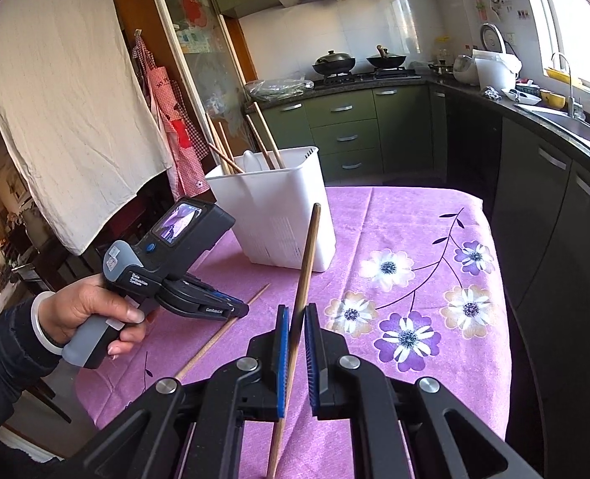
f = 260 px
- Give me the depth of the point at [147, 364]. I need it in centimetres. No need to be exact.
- around 29cm
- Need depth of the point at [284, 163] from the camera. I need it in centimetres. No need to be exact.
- around 32cm
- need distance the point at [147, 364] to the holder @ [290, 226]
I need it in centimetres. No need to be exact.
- around 28cm
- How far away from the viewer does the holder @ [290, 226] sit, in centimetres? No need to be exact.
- around 31cm
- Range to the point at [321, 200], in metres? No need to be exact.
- around 0.30m
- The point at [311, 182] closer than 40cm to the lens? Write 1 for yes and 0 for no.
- 1
